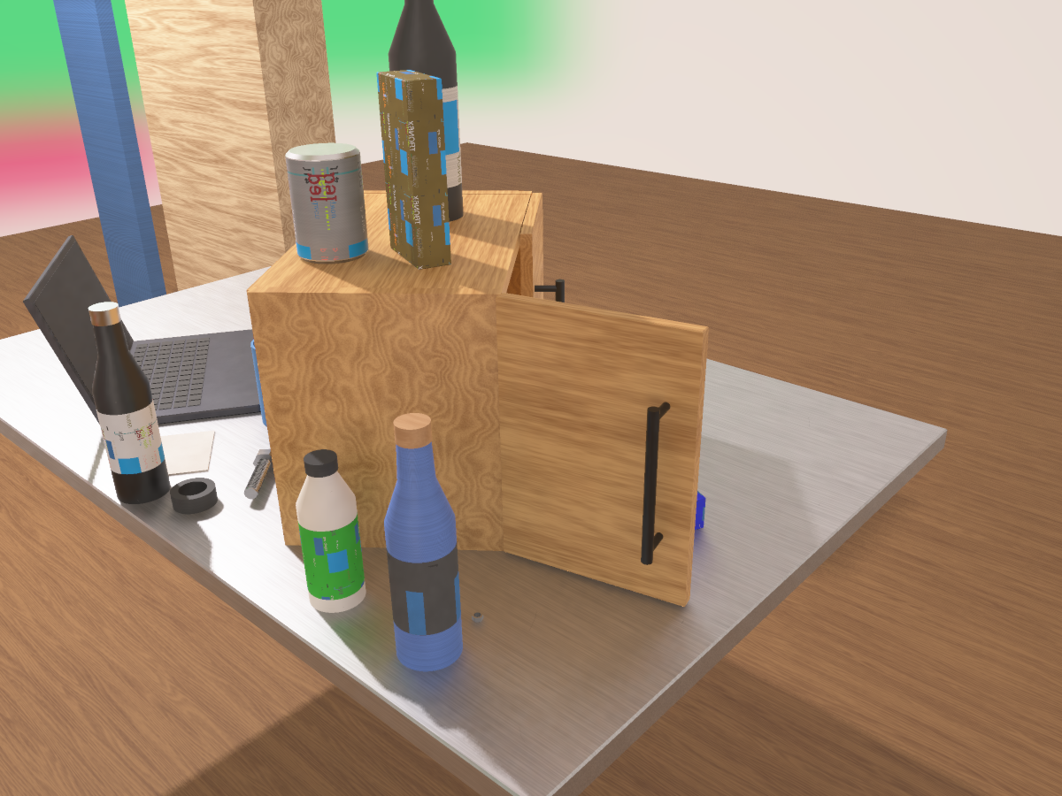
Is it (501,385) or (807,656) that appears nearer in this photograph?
(501,385)

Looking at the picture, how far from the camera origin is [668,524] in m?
0.870

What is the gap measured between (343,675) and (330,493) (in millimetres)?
162

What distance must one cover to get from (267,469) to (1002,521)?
1.930 metres

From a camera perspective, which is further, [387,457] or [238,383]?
[238,383]

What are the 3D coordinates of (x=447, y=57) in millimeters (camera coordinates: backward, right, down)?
(-1039, -92, -376)

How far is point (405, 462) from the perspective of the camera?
0.755 m

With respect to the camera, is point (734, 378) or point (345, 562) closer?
point (345, 562)

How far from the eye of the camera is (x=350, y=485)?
97.0cm

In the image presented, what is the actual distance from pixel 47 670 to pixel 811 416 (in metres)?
1.584

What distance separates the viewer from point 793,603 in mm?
2059

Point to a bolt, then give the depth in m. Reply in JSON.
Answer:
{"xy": [258, 473], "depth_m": 1.109}

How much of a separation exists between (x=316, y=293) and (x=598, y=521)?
0.345 m

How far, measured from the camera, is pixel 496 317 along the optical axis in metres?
0.874

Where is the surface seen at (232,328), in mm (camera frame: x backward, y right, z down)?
(-1600, -508, -118)

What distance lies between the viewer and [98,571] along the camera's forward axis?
2205mm

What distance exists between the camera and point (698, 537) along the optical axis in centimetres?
100.9

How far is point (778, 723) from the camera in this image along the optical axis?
1.742 metres
